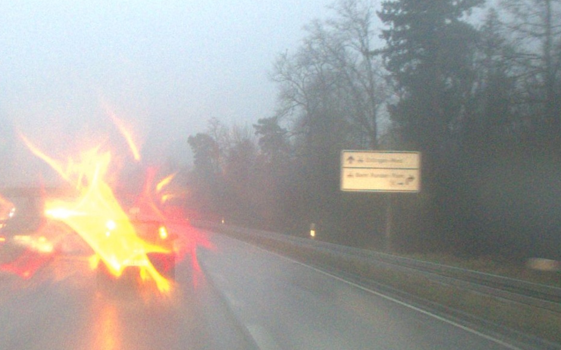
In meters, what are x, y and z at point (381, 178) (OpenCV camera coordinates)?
(4.46, 0.17, 43.84)

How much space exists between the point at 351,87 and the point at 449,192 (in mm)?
6187

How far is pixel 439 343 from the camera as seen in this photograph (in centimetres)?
4313

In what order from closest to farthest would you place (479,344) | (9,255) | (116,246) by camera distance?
(116,246) < (9,255) < (479,344)

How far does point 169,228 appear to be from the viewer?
19.1m

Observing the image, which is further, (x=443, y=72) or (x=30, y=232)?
(x=443, y=72)

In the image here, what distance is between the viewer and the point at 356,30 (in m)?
43.5

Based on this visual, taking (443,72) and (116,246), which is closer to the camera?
(116,246)

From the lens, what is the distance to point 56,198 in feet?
91.0

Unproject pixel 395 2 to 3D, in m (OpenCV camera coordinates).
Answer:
(4.96, -7.19, 43.38)

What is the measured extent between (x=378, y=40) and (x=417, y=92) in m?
2.79

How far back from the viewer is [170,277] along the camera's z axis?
18.9 meters

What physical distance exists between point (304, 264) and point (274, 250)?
56.7 inches

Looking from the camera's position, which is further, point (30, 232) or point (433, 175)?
point (433, 175)

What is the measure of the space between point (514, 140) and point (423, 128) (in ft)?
12.7

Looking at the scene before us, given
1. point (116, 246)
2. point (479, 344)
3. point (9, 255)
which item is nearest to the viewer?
point (116, 246)

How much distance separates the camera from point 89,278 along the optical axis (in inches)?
734

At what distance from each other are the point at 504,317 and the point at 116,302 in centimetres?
739

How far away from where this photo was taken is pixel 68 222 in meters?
27.7

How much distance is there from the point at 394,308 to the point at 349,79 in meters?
9.89

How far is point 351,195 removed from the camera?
144ft

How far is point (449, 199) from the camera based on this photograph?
43.7 meters

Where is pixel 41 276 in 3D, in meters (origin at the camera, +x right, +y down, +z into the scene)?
(-6.87, 2.79, 27.35)
